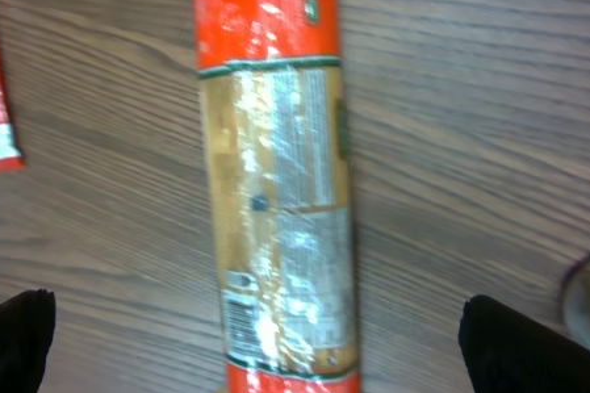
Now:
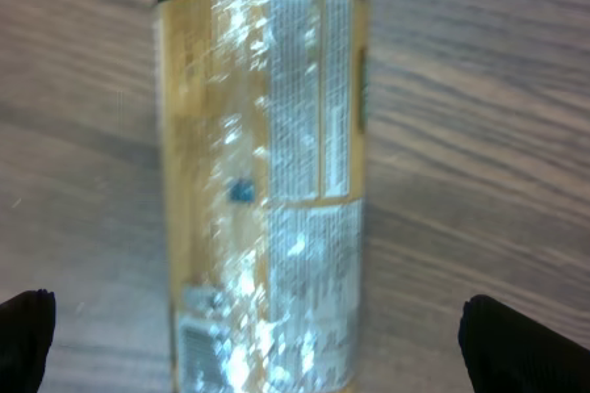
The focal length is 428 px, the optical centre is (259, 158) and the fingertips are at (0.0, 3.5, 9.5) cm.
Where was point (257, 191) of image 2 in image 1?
[268, 202]
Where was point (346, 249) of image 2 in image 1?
[334, 243]
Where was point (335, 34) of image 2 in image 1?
[314, 94]
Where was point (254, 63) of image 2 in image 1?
[260, 117]
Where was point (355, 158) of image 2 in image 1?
[338, 179]
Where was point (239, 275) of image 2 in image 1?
[260, 261]
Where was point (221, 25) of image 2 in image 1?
[237, 95]
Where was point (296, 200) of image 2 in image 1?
[295, 208]
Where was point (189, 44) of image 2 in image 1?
[220, 107]
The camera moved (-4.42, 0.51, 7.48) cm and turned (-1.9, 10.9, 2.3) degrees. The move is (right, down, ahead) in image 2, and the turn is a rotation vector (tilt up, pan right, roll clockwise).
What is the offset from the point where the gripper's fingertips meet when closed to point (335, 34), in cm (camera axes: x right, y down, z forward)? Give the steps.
In image 1: (314, 94)
Lens distortion: small
Without the rotation = (314, 94) rotated by (1.9, -10.9, -2.3) degrees = (229, 79)
Disparity in x = 229 - 335 = -106 px
Pixels from centre = 229 - 259 = -30 px
Depth = (focal length · move right - pixels from centre · move ahead) / disparity = (428 · (-4.42) - (-30) · 7.48) / (-106) = (-1891.76 - (-224.4)) / (-106) = -1667.36 / (-106) = 15.7 cm
Right of the camera = (x - centre x) · depth / focal length = (335 - 259) · 15.7 / 428 = 2.8 cm
Down from the camera = (y - centre y) · depth / focal length = (34 - 158) · 15.7 / 428 = -4.5 cm
From the fingertips = (right, down, depth) - fingertips = (2.8, -4.5, 15.7) - (0.0, 3.5, 9.5) = (2.8, -8.0, 6.2) cm
Would closing now pinch that exact spot? no
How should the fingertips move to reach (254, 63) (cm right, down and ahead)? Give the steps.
In image 1: (260, 117)
Lens distortion: small
Without the rotation = (260, 117) rotated by (1.9, -10.9, -2.3) degrees = (175, 103)
Disparity in x = 175 - 254 = -79 px
Pixels from centre = 175 - 259 = -84 px
Depth = (focal length · move right - pixels from centre · move ahead) / disparity = (428 · (-4.42) - (-84) · 7.48) / (-79) = (-1891.76 - (-628.32)) / (-79) = -1263.44 / (-79) = 16.0 cm
Right of the camera = (x - centre x) · depth / focal length = (254 - 259) · 16.0 / 428 = -0.2 cm
Down from the camera = (y - centre y) · depth / focal length = (63 - 158) · 16.0 / 428 = -3.6 cm
From the fingertips = (right, down, depth) - fingertips = (-0.2, -3.6, 16.0) - (0.0, 3.5, 9.5) = (-0.2, -7.1, 6.5) cm
Would closing now pinch that exact spot? no
